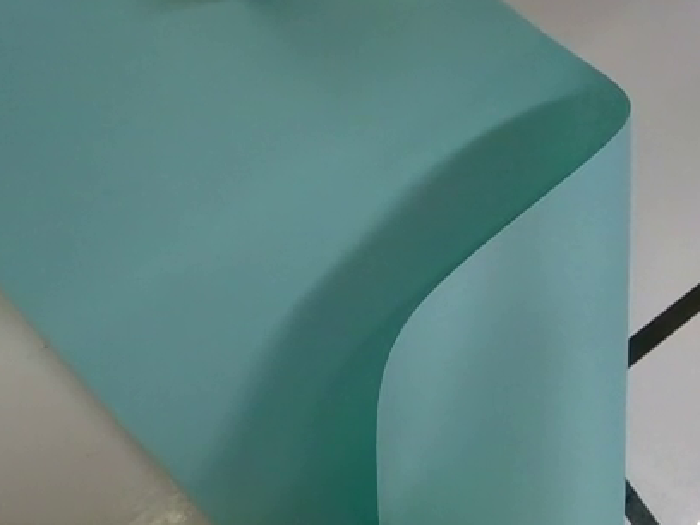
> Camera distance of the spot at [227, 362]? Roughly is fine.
106 mm.
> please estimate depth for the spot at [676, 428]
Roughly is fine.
112 mm.
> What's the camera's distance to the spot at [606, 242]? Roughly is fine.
117 mm.
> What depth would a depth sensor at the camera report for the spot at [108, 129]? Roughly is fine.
113 mm.
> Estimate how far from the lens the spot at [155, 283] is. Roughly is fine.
108 mm.
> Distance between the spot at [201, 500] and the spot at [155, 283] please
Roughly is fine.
34 mm.
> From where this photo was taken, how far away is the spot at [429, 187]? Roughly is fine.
117 mm.
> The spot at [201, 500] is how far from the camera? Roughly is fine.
100 mm.
